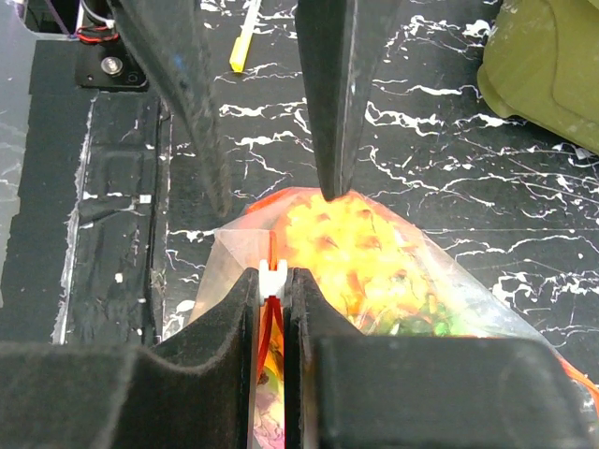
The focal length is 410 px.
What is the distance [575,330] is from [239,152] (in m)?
0.368

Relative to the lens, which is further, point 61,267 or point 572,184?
point 572,184

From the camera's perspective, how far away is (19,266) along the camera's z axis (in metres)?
0.341

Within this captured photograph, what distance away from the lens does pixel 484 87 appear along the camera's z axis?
17.61 inches

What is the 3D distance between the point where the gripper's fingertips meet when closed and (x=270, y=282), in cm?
1.7

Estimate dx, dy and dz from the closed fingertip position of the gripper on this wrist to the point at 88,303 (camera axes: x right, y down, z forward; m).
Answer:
(-0.170, 0.048, 0.192)

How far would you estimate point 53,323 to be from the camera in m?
0.332

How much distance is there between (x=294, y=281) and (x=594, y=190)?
0.451 meters

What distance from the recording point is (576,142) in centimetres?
42.7

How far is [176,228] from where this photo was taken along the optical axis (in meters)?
0.369

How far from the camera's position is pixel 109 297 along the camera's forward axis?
1.133ft

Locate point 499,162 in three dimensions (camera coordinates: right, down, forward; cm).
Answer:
(21.4, -6.6, 43.3)

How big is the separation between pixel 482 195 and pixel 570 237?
101mm

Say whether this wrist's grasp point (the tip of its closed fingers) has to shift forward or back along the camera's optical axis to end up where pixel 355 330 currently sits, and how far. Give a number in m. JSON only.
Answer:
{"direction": "back", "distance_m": 0.064}

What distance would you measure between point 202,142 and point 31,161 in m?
0.342

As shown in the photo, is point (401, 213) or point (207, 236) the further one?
point (401, 213)

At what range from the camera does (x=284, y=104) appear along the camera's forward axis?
0.421 m

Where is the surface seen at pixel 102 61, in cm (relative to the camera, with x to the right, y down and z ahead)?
(-19.6, -16.2, 40.0)

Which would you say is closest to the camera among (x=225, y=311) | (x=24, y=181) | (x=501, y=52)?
(x=225, y=311)

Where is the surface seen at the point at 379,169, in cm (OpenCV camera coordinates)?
(8.1, -5.5, 41.3)

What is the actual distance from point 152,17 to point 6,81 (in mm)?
402

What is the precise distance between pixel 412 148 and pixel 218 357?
39.5 cm

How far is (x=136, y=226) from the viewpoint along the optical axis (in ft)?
1.202

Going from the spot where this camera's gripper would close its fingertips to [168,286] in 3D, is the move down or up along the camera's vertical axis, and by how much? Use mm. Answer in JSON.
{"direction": "down", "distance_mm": 36}

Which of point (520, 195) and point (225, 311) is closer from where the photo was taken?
point (225, 311)

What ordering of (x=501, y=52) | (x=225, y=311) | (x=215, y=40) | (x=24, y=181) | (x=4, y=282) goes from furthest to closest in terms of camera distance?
(x=215, y=40) → (x=501, y=52) → (x=24, y=181) → (x=4, y=282) → (x=225, y=311)

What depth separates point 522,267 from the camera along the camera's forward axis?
1.314 feet
